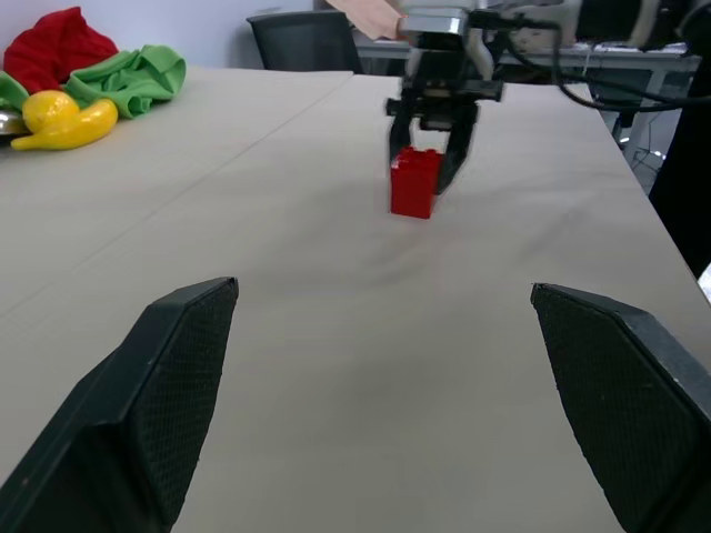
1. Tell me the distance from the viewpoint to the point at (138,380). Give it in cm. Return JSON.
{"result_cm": 6.0}
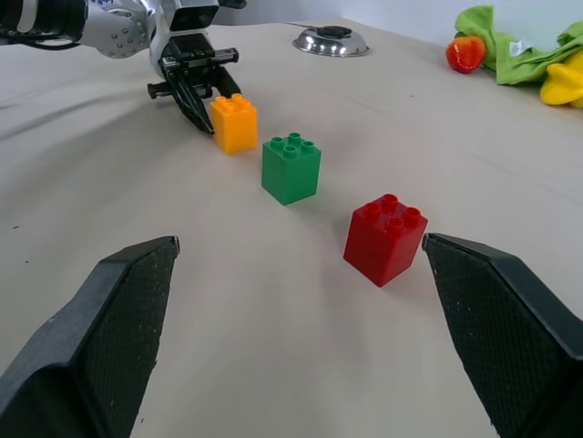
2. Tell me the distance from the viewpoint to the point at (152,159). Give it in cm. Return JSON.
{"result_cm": 32.2}
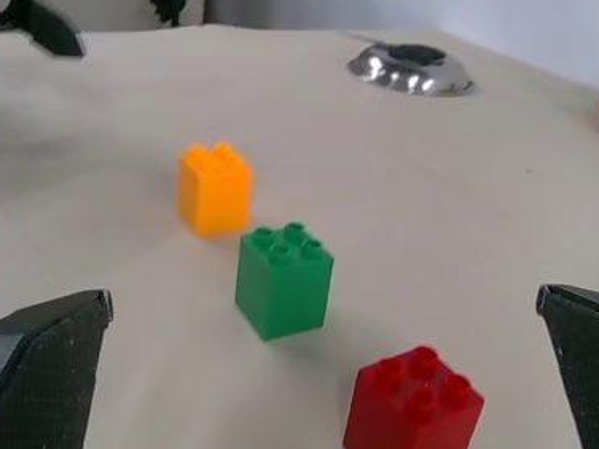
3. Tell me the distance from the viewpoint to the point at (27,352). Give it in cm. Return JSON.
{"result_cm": 7.2}
